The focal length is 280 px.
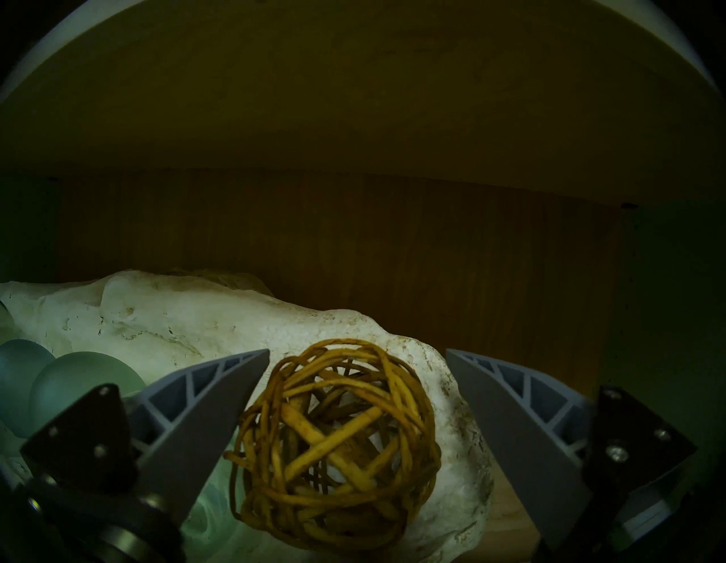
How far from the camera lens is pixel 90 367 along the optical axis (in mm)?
162

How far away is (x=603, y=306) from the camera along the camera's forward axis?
1.008 feet

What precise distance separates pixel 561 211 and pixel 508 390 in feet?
1.060

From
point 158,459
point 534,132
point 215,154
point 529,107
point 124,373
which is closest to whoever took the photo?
point 158,459

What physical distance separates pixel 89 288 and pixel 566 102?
43.6 cm

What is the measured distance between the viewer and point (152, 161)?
295 mm

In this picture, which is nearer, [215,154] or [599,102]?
[599,102]

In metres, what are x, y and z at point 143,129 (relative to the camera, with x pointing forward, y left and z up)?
(0.186, 0.169, 0.118)

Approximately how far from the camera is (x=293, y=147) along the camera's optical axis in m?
0.237

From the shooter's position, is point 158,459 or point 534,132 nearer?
point 158,459

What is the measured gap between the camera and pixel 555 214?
0.995 ft

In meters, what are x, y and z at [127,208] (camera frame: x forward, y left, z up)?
(0.356, 0.337, 0.104)

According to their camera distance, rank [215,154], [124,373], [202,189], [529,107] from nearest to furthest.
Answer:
[529,107] → [124,373] → [215,154] → [202,189]

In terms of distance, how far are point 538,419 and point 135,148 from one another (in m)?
0.363

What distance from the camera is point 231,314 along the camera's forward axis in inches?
7.58

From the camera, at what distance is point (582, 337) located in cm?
31.5

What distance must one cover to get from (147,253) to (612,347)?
0.634 metres

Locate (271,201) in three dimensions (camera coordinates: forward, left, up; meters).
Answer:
(0.337, 0.108, 0.097)

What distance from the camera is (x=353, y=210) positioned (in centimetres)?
32.9

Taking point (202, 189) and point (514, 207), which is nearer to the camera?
point (514, 207)

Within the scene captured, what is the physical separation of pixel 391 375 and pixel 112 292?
0.283 m

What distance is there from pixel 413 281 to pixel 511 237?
12.7 centimetres

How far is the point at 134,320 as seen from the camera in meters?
0.227
